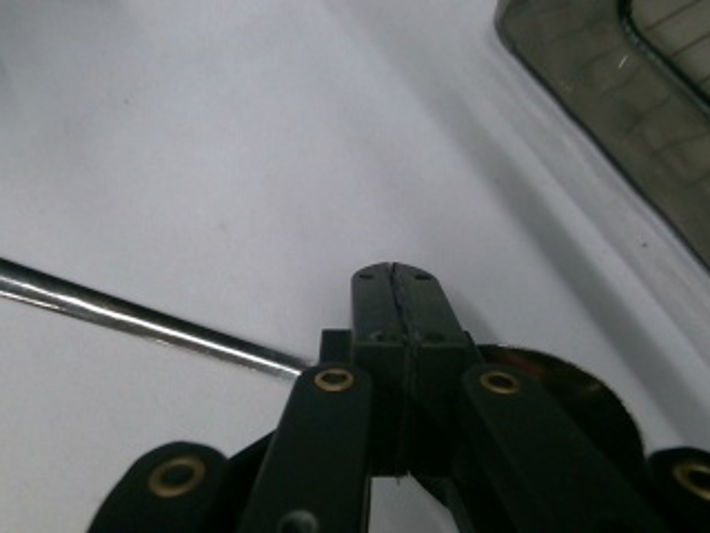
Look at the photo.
depth of point <78, 307>: 0.12 metres
point <340, 56> depth from viewpoint: 0.14 metres
foreground pick, point <677, 425> vs point <464, 52>: Point <677, 425>
distance camera to point <675, 398>: 0.11 metres
point <187, 156> camera distance: 0.13 metres
point <427, 176> depth: 0.13 metres
